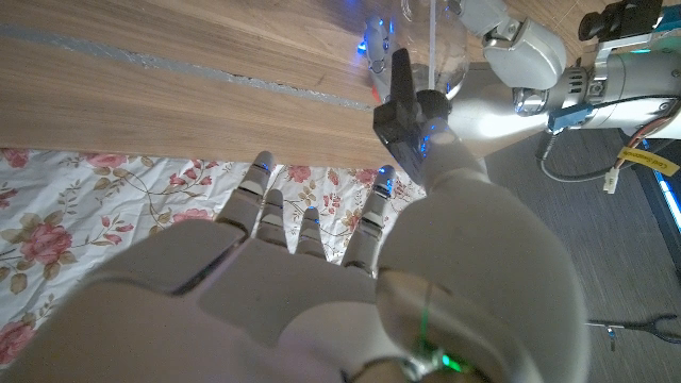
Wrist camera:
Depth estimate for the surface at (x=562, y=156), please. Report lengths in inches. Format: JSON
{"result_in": 60.6}
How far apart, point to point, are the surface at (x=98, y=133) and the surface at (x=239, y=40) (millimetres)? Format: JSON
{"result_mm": 303}
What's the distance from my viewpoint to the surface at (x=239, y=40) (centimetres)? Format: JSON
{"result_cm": 27.2}
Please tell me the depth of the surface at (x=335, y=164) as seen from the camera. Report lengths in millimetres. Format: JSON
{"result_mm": 670}
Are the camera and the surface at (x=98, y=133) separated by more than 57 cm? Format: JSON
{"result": false}
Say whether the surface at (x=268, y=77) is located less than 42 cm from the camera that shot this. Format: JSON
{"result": true}
